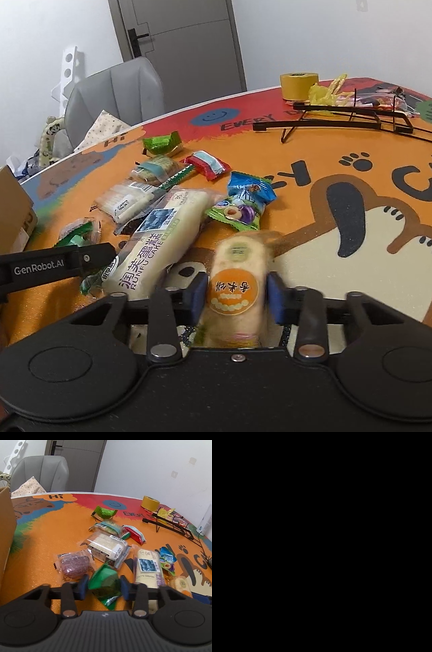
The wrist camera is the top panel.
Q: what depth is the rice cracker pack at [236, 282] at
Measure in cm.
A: 12.8
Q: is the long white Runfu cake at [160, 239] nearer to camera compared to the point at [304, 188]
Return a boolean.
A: true
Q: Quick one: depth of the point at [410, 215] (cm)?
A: 18.0
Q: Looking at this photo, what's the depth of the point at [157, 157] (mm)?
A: 318
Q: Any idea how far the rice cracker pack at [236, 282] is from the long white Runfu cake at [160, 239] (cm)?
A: 7.5
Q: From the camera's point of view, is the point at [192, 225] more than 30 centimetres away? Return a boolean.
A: false
